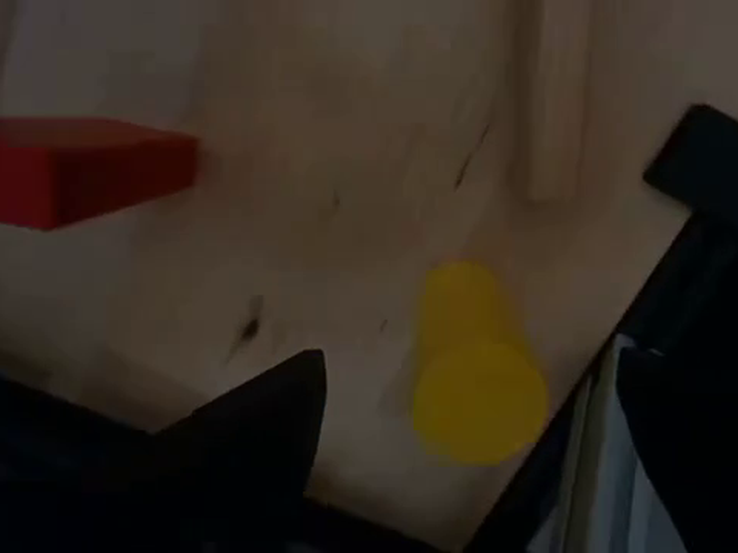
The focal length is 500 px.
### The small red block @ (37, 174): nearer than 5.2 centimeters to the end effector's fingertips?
no

